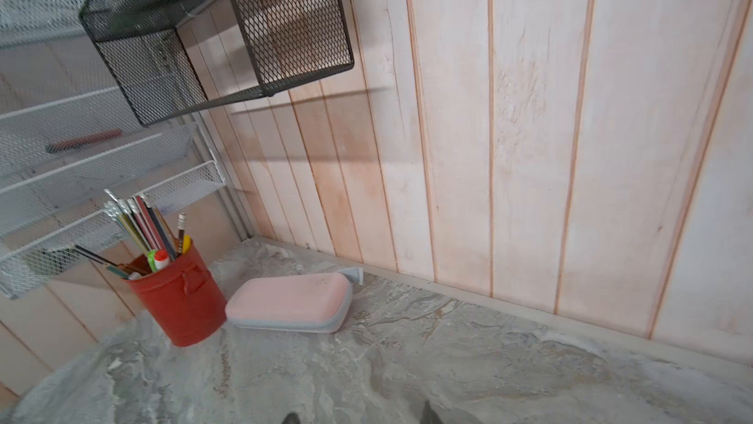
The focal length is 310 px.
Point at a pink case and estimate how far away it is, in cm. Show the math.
Pixel: (294, 303)
Edge pixels: (288, 276), (288, 330)
Size in the image = 330 − 276 = 54 px
Actual size ≈ 7.3 cm
Depth = focal length × actual size / size in the image = 310 × 7.3 / 54 = 41.9 cm
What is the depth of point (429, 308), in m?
0.371
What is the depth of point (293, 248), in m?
0.591
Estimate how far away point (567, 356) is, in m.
0.278
